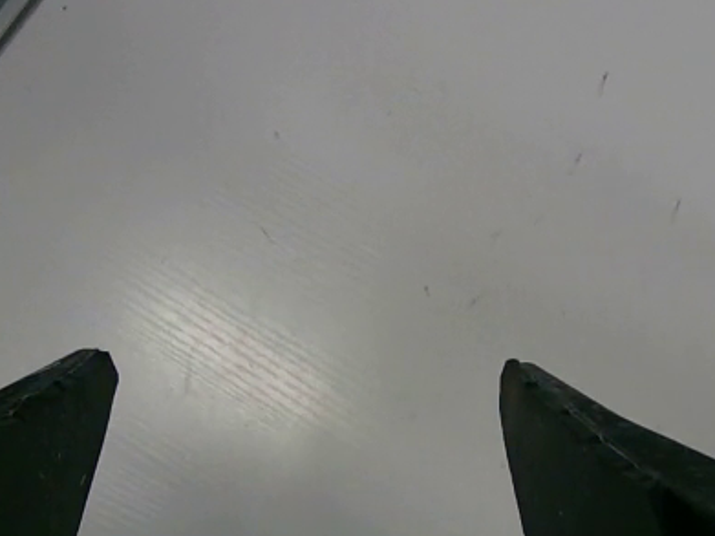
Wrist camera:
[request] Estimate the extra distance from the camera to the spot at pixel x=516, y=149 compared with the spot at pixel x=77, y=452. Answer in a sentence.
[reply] The distance from the camera to the spot at pixel x=516, y=149 exceeds that to the spot at pixel x=77, y=452 by 282 mm.
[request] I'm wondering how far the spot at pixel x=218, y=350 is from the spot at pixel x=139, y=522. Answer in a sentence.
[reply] The direct distance between the spot at pixel x=139, y=522 and the spot at pixel x=218, y=350 works out to 92 mm.
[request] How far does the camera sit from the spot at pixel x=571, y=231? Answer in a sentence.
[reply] The distance between the camera and the spot at pixel x=571, y=231 comes out to 405 mm.
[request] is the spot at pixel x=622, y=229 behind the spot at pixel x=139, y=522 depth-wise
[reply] Yes
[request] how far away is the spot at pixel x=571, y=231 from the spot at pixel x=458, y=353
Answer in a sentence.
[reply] The estimated distance from the spot at pixel x=571, y=231 to the spot at pixel x=458, y=353 is 96 mm.
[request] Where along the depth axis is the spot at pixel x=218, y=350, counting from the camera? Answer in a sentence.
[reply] The spot at pixel x=218, y=350 appears at a camera distance of 364 mm.
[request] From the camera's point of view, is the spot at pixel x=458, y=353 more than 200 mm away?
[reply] Yes
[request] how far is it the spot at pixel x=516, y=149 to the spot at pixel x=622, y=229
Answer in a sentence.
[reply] A string stretched from the spot at pixel x=516, y=149 to the spot at pixel x=622, y=229 would measure 75 mm.
